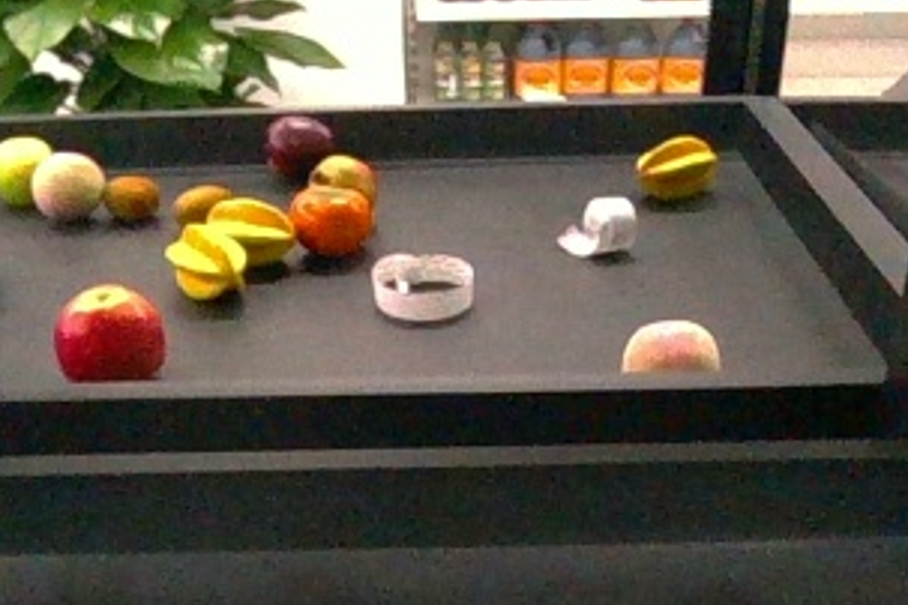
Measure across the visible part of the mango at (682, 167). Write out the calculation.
Physical span ≈ 8.7 cm
Edges: (643, 183), (715, 154)
Span in pixels = √((715 − 643)² + (183 − 154)²) = 78 px
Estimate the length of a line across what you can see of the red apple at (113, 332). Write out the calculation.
Physical span ≈ 9.1 cm
Edges: (54, 335), (162, 330)
Span in pixels = √((162 − 54)² + (335 − 330)²) = 108 px
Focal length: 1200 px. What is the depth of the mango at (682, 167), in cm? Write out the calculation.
Depth = focal length × physical span / span in pixels = 1200 × 8.7 / 78 = 133.8 cm
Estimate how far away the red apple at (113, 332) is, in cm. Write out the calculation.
Depth = focal length × physical span / span in pixels = 1200 × 9.1 / 108 = 101.1 cm
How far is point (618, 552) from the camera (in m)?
0.826
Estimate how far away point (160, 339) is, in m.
1.052
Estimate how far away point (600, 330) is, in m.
1.120
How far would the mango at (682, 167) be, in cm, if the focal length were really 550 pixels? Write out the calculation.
Depth = focal length × physical span / span in pixels = 550 × 8.7 / 78 = 61.3 cm
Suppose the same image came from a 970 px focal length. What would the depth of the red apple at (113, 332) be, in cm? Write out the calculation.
Depth = focal length × physical span / span in pixels = 970 × 9.1 / 108 = 81.7 cm
